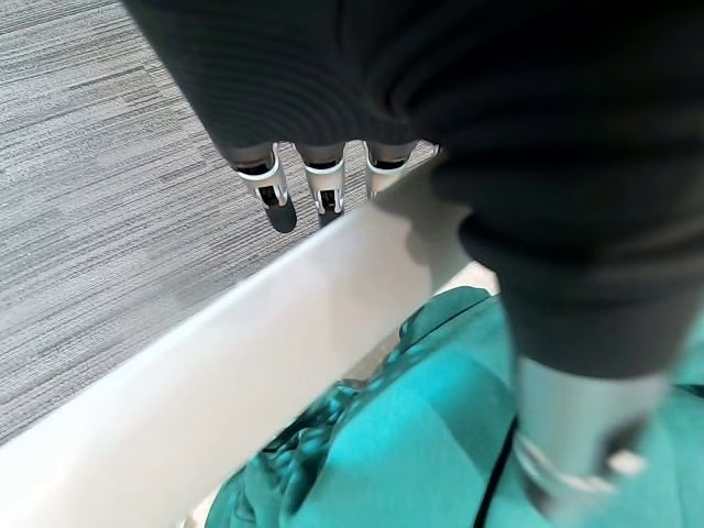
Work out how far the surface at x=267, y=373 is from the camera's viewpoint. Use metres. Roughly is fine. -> Maybe 0.08 metres.
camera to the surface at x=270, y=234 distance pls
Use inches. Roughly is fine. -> Maybe 27 inches.
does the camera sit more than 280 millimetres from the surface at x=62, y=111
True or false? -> True
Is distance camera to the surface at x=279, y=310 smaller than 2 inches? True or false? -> False
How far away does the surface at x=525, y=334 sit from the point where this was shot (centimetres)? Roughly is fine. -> 7 centimetres or so.
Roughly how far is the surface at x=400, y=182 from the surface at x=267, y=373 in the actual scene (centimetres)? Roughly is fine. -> They're about 6 centimetres apart.
